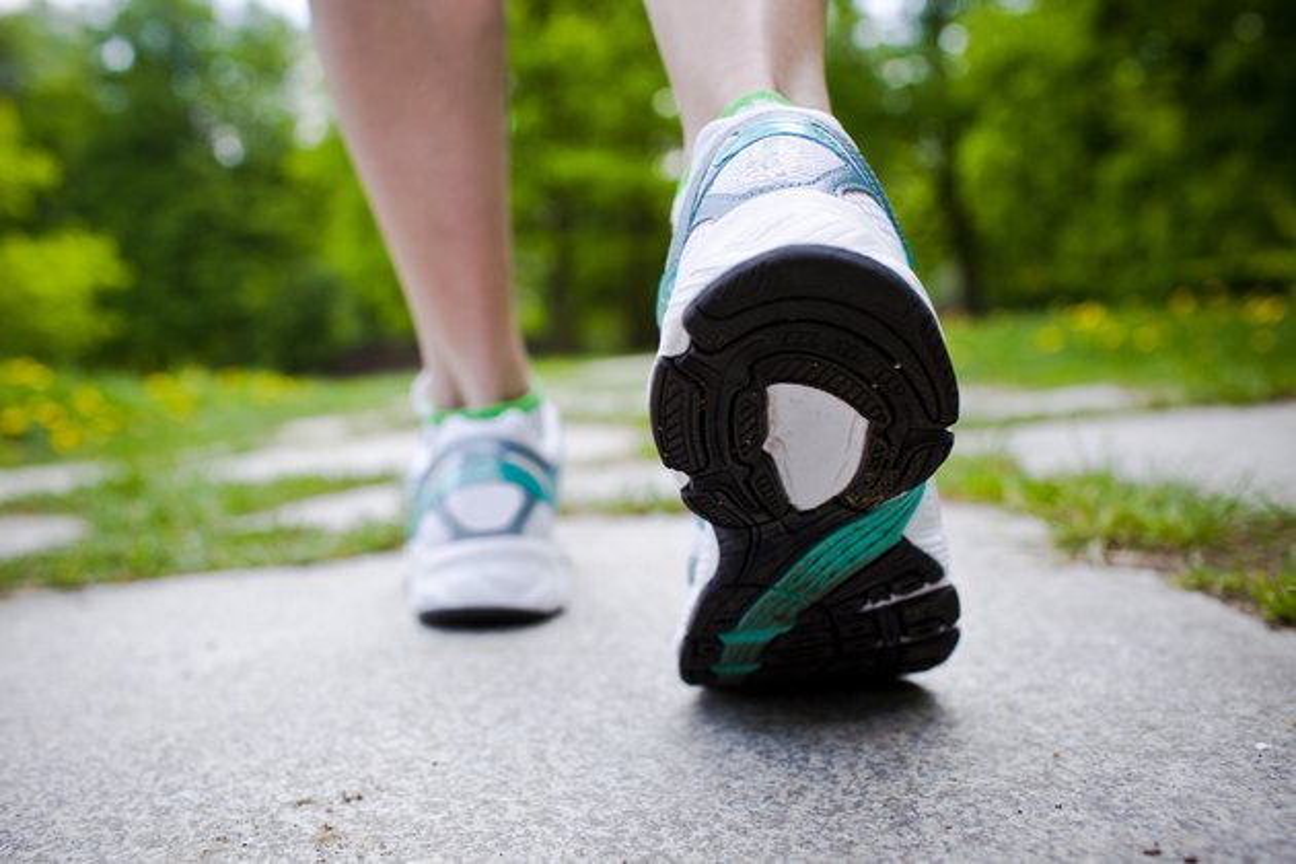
### How far does the camera sit from the white athletic shoe seen at column 803, row 412? Roughly is fine.
423 mm

### I'd like the distance from the camera to the black rubber tread seen at column 745, row 490. Roughly is fine.
430 mm

### Say the depth of pixel column 786, row 223. Roughly is fine.
411 mm

### Quick one: depth of pixel column 387, row 50? Roughly is fine.
589 mm

### Compare pixel column 424, row 212 with pixel column 751, row 361: which one is closer to the camera?
Pixel column 751, row 361

